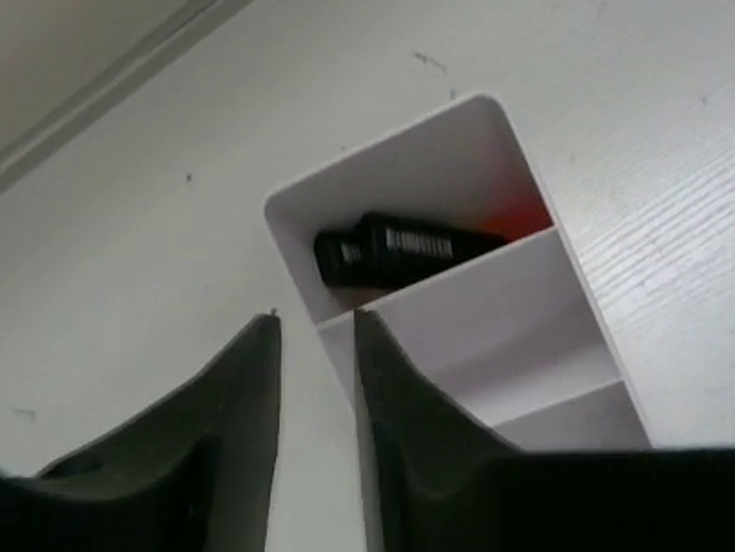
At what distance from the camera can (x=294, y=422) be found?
1.251ft

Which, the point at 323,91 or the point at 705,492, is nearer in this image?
the point at 705,492

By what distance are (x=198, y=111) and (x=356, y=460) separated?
24.4 cm

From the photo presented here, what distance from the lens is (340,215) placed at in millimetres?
286

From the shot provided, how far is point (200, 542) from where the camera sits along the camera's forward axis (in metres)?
0.083

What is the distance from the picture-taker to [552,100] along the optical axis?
0.374 metres

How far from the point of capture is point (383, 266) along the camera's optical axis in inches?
11.18

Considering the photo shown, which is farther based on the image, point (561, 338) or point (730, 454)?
point (561, 338)

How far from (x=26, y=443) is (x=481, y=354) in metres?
0.289

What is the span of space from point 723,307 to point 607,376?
59mm

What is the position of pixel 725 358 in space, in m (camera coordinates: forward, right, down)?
(0.317, 0.155, 0.035)

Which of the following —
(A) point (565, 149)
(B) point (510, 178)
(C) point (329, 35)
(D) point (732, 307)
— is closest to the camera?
(B) point (510, 178)

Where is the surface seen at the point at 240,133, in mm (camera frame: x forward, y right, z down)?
(442, -79, -89)

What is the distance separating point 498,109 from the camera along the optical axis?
241mm

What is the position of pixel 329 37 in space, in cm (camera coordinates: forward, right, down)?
(43.6, -2.4, -14.8)

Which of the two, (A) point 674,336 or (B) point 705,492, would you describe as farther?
(A) point 674,336

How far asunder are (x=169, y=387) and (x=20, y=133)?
0.840ft

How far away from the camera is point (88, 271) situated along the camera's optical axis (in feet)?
1.505

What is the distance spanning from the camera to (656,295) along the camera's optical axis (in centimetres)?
33.3

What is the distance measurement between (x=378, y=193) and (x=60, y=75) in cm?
34.3

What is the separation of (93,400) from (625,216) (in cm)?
31.8

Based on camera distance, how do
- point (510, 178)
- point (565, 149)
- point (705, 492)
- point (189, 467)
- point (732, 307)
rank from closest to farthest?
point (705, 492), point (189, 467), point (510, 178), point (732, 307), point (565, 149)

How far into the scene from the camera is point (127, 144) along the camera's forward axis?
474mm
